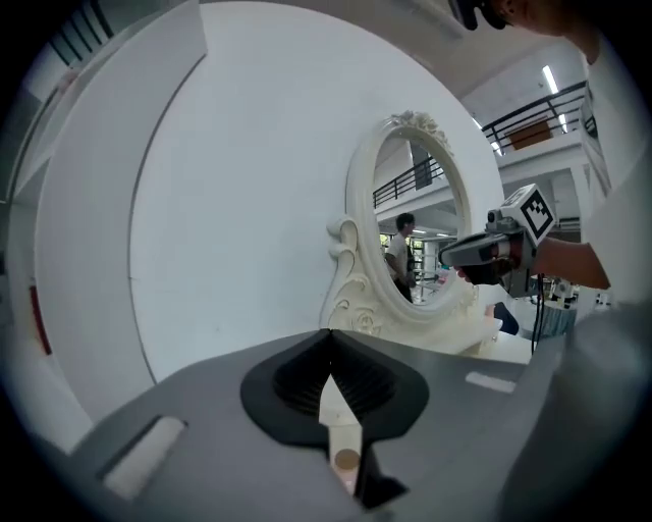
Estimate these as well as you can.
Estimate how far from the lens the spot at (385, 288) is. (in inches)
Looks like 13.5 in.
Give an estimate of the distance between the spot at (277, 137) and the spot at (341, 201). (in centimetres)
roughly 22.8 cm
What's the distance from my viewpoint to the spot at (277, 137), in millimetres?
Somewhere near 307 mm.
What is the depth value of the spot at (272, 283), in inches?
Roughly 12.7 in.
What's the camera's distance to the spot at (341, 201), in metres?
It's 0.352 m away.
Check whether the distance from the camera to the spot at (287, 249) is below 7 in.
no
